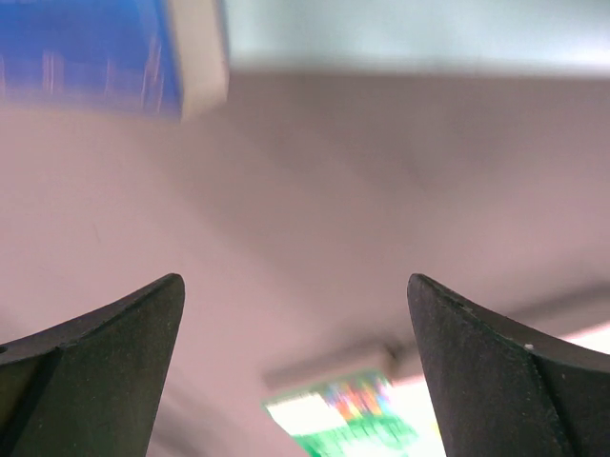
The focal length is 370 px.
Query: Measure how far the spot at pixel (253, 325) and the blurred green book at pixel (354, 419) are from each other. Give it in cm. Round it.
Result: 10 cm
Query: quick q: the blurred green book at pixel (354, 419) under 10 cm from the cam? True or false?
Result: false
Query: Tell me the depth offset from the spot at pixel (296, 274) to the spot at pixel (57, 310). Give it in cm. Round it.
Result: by 16 cm
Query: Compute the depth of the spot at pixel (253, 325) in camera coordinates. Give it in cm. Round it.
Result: It's about 29 cm away.
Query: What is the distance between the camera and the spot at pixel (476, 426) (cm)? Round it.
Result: Its depth is about 9 cm.
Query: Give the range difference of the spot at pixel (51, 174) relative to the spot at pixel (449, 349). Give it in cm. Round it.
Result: It's 18 cm deeper.
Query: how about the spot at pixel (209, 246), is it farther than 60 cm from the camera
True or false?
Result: false
